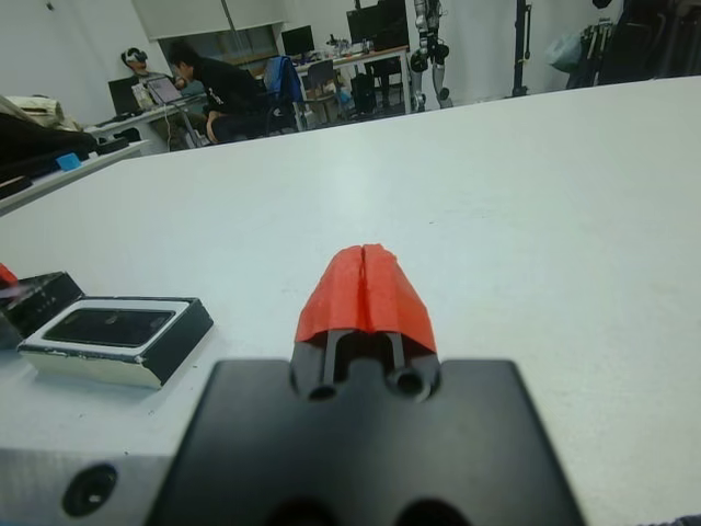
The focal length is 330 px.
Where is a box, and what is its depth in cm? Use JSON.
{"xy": [93, 359], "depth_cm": 17.1}
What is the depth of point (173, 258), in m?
0.304
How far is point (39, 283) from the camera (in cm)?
23.6
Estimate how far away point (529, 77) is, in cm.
245.4
